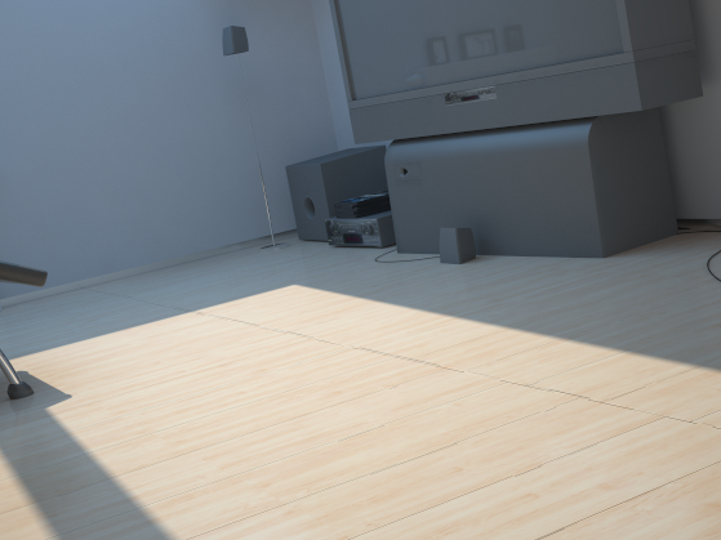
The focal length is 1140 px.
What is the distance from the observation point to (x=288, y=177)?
6058 mm

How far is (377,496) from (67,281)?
3.98 metres

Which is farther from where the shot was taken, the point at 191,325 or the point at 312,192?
the point at 312,192

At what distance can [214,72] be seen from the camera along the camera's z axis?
6092 mm

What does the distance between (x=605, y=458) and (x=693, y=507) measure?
0.94 ft

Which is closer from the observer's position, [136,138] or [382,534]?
[382,534]

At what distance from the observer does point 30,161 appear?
18.5 feet

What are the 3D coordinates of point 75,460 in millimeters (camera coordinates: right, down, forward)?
(-665, 444, 2674)

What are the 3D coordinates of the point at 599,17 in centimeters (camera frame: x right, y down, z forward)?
(81, -85, 386)

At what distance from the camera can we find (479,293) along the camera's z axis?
12.5 ft

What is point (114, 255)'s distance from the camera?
19.3ft

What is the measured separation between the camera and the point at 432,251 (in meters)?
4.83

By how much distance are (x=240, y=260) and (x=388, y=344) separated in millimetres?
2555

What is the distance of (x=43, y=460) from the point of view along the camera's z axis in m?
2.72

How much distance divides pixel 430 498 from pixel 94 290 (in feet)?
12.7

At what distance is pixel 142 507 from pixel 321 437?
44 cm

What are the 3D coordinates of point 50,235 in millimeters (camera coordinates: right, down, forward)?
(-1559, -174, 5702)

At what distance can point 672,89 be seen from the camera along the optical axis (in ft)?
12.7

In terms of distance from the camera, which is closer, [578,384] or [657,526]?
[657,526]

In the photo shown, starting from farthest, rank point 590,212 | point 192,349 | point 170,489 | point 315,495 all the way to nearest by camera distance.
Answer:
point 590,212 → point 192,349 → point 170,489 → point 315,495

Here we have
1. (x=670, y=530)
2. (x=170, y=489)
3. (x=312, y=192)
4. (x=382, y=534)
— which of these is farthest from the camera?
(x=312, y=192)

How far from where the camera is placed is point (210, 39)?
607cm

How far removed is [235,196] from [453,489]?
428 cm
